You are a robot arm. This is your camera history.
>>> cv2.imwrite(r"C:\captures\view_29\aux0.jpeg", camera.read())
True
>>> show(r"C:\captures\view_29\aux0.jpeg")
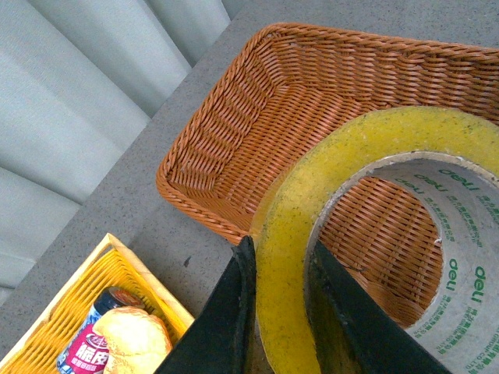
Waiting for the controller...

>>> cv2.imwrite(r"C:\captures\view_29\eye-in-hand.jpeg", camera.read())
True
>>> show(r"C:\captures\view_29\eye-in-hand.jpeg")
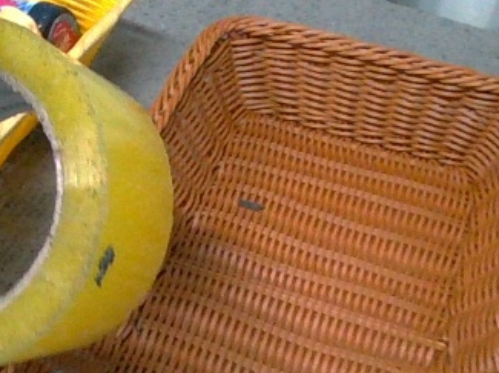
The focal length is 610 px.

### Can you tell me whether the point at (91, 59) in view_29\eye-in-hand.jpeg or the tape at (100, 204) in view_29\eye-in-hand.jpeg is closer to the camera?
the tape at (100, 204) in view_29\eye-in-hand.jpeg

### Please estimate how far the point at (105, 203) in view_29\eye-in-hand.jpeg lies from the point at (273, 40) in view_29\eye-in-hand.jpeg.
27.3 centimeters

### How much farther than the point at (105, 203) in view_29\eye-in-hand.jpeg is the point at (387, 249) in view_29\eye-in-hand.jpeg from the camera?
20.2 centimeters

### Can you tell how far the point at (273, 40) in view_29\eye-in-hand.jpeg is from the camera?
41.9 centimeters

